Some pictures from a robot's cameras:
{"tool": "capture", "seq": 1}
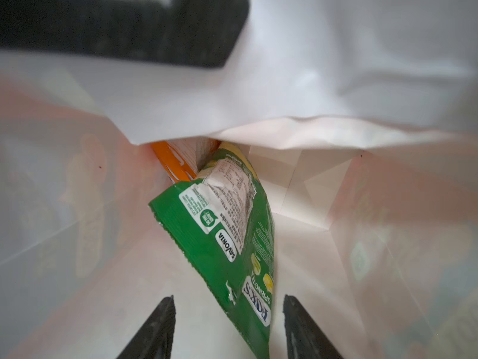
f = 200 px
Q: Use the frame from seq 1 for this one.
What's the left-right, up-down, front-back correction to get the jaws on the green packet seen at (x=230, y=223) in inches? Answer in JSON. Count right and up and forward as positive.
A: {"right_in": 0.0, "up_in": 0.4, "forward_in": 1.8}
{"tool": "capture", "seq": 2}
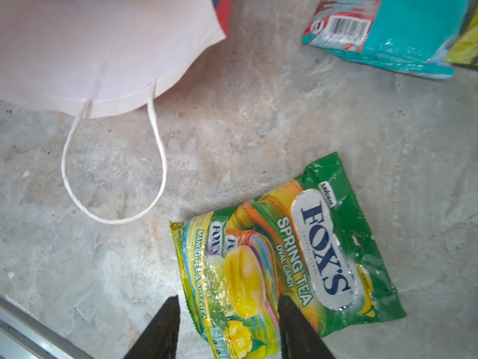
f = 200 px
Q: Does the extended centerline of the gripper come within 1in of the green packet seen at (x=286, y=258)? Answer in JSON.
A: {"answer": false}
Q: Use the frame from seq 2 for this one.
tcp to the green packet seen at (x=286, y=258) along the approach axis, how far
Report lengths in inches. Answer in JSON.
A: {"answer_in": 2.4}
